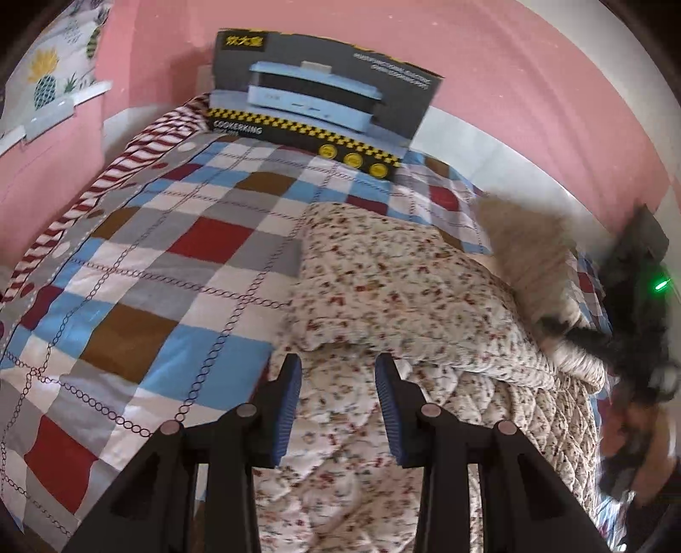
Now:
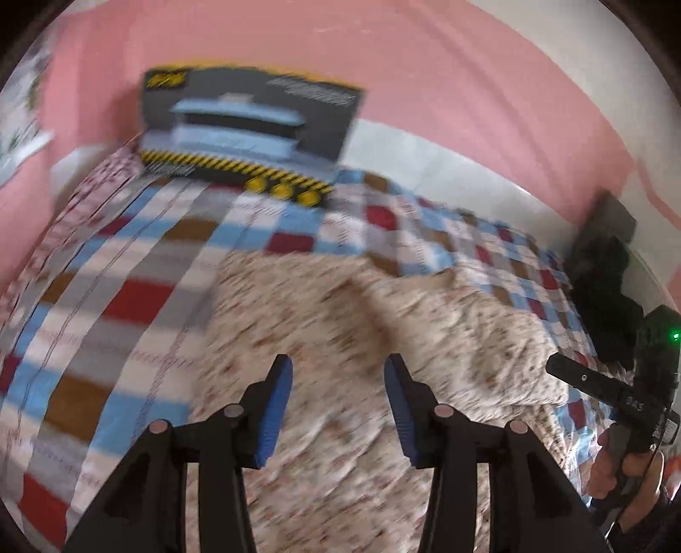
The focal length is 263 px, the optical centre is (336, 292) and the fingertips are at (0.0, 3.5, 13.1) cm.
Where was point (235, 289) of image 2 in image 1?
[329, 234]
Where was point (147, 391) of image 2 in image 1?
[220, 327]
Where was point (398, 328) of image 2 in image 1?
[473, 293]
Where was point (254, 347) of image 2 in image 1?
[355, 291]
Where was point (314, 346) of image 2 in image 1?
[407, 298]
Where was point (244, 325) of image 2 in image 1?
[345, 269]
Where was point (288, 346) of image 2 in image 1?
[386, 295]
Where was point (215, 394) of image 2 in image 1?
[316, 324]
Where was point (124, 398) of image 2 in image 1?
[191, 334]
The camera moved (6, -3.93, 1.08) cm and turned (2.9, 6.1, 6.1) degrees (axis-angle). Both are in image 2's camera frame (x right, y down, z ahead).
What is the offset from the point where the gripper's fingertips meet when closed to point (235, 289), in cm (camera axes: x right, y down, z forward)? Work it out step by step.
Same point in image 1: (329, 234)
Lens distortion: too large to triangulate
Depth by eye ≈ 24.4 cm
Right of the camera ≈ -9.9 cm
Down from the camera ≈ -0.2 cm
Offset = (right, down, depth) − fingertips = (-9.9, -0.2, 24.4) − (0.0, 3.5, 13.1) = (-9.9, -3.7, 11.3) cm
Between the fingers? no
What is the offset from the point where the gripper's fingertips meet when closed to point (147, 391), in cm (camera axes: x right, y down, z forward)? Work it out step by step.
Same point in image 1: (220, 327)
Lens distortion: too large to triangulate
Depth by eye ≈ 18.8 cm
Right of the camera ≈ -18.0 cm
Down from the camera ≈ 9.5 cm
Offset = (right, down, depth) − fingertips = (-18.0, 9.5, 18.8) − (0.0, 3.5, 13.1) = (-18.0, 6.0, 5.7) cm
Between the fingers? no
